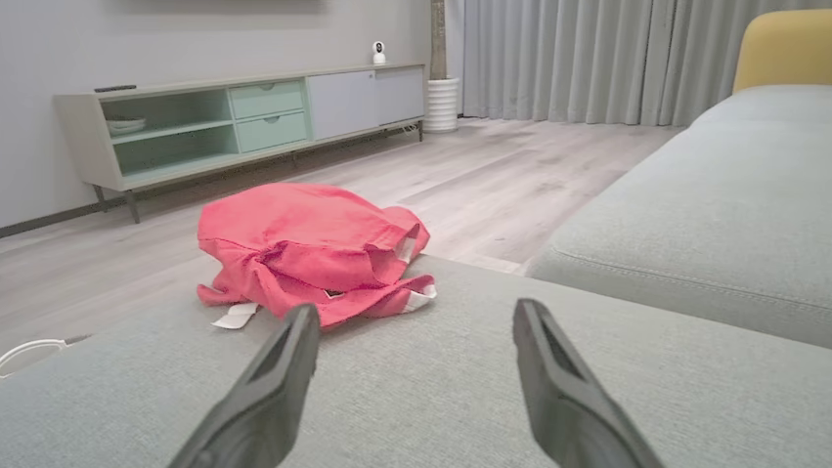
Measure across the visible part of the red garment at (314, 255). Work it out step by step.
Actual size ≈ 19.7 cm
Opposite edges: (212, 255), (416, 255)
Size in the image = 416 − 212 = 204 px
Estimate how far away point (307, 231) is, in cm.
43.5
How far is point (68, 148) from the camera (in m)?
2.01
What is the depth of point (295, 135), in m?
2.50
